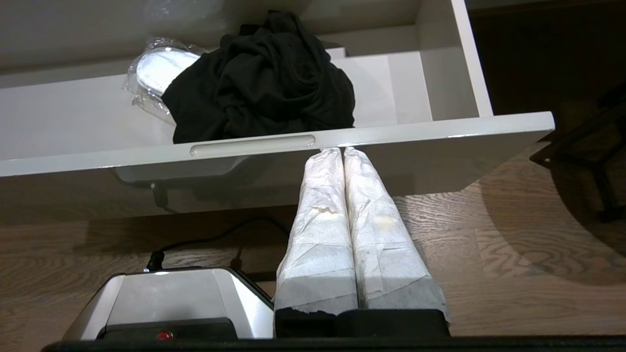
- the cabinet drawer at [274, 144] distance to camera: 31.1 cm.
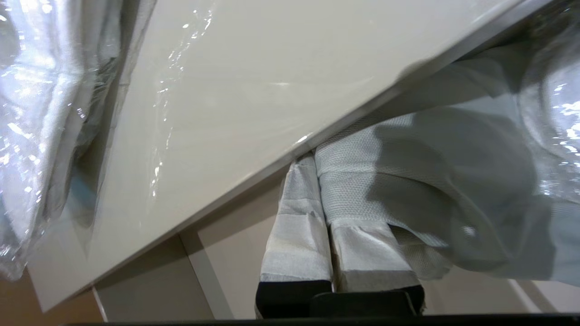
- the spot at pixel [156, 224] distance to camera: 25.1 cm.
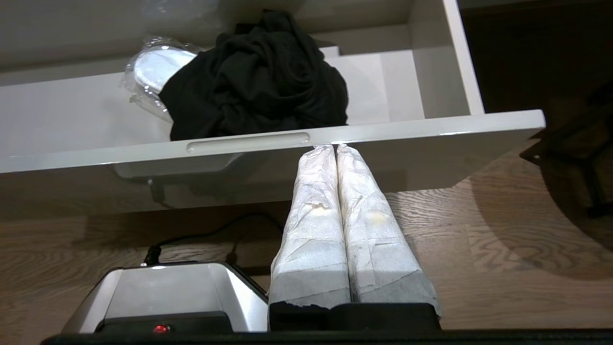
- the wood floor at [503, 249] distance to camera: 82.0 cm.
